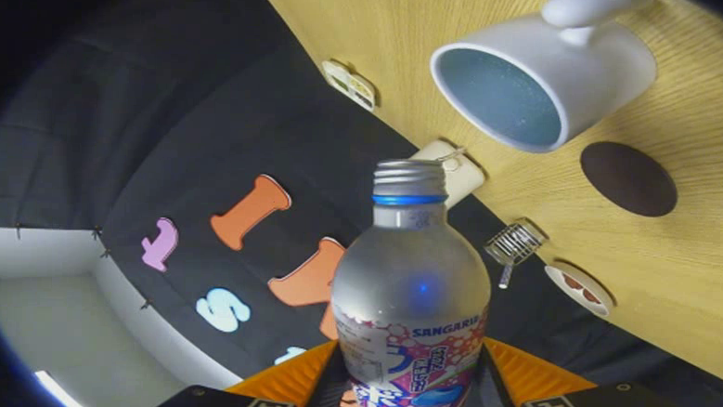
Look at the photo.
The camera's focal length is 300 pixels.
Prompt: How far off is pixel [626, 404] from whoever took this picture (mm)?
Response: Roughly 41mm from the viewpoint.

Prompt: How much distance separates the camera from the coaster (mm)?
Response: Roughly 183mm from the viewpoint.

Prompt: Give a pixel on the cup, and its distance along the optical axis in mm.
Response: [541, 80], 84mm

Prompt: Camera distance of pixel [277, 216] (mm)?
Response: It's 908mm away.

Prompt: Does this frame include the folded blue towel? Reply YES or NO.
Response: NO

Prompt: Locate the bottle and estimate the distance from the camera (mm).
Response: [408, 299], 94mm

